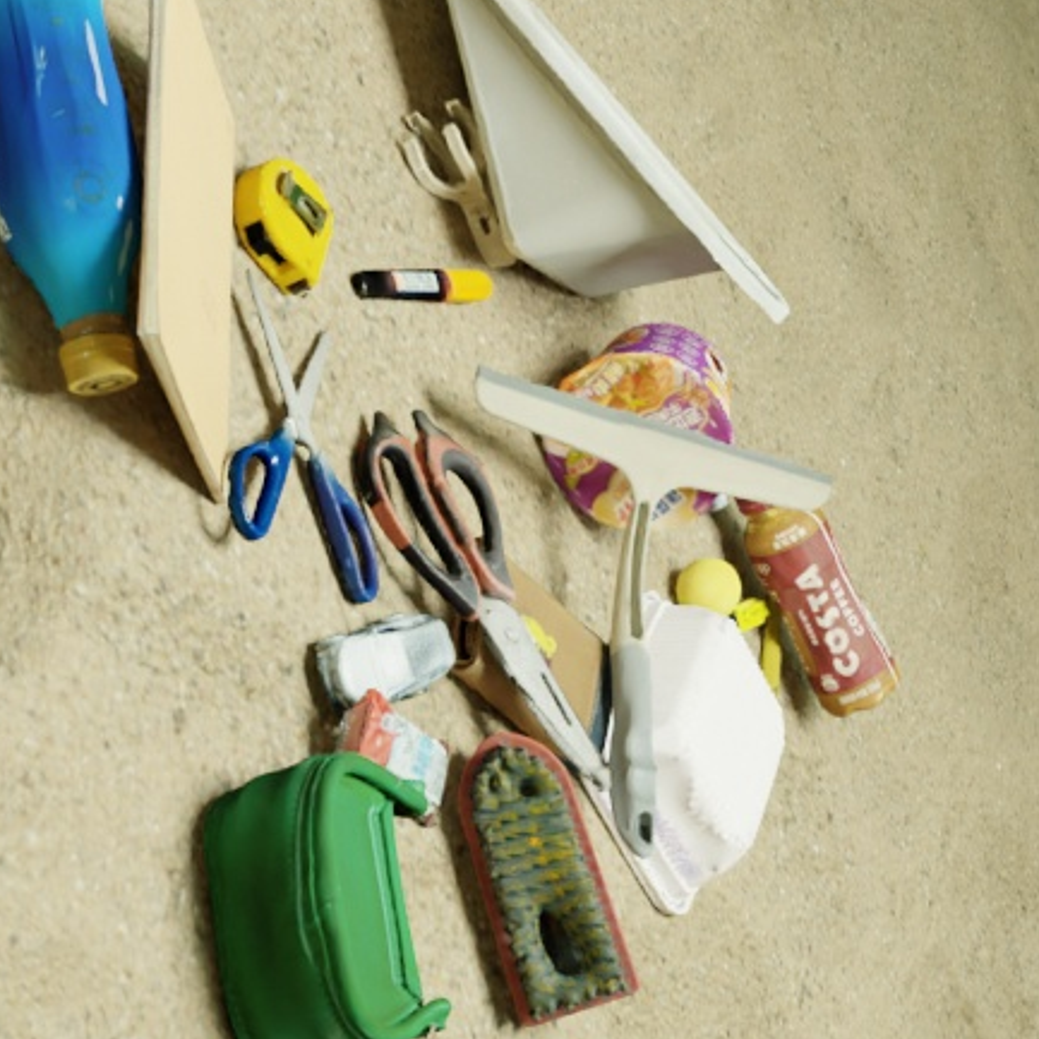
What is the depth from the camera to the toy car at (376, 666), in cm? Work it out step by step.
Edges: (318, 684), (453, 640)
Actual size across the view ≈ 6.8 cm
Apparent size = √((453 - 318)² + (684 - 640)²) = 142 px
Focal length ≈ 2200 px
Distance from the camera = focal length · actual size / apparent size = 2200 · 6.8 / 142 = 105.4 cm
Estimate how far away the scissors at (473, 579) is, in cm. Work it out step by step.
Edges: (369, 414), (608, 788)
Actual size across the view ≈ 22.9 cm
Apparent size = √((608 - 369)² + (788 - 414)²) = 444 px
Distance from the camera = focal length · actual size / apparent size = 2200 · 22.9 / 444 = 113.5 cm
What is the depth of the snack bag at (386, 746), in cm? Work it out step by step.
Edges: (345, 712), (443, 793)
Actual size across the view ≈ 6.0 cm
Apparent size = √((443 - 345)² + (793 - 712)²) = 127 px
Distance from the camera = focal length · actual size / apparent size = 2200 · 6.0 / 127 = 103.9 cm
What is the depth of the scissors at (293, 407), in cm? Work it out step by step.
Edges: (238, 273), (369, 603)
Actual size across the view ≈ 16.9 cm
Apparent size = √((369 - 238)² + (603 - 273)²) = 355 px
Distance from the camera = focal length · actual size / apparent size = 2200 · 16.9 / 355 = 104.7 cm
